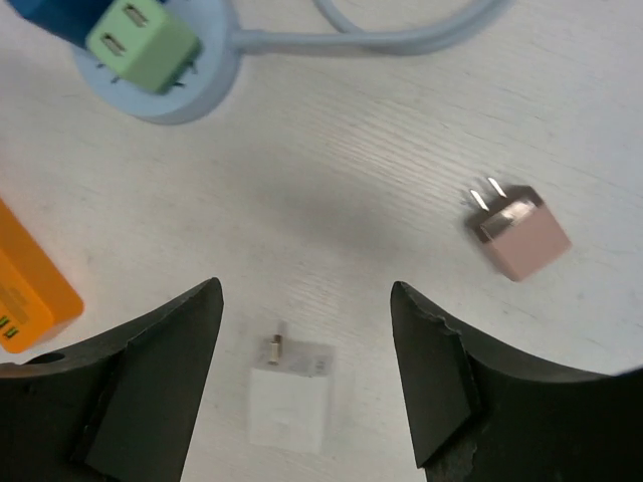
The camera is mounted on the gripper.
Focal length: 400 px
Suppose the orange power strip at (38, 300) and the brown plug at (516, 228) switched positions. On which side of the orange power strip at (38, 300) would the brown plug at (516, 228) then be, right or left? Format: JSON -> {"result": "left"}
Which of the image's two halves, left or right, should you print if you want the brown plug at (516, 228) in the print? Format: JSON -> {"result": "right"}
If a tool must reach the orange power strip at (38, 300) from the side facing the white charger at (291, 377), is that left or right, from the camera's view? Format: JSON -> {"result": "right"}
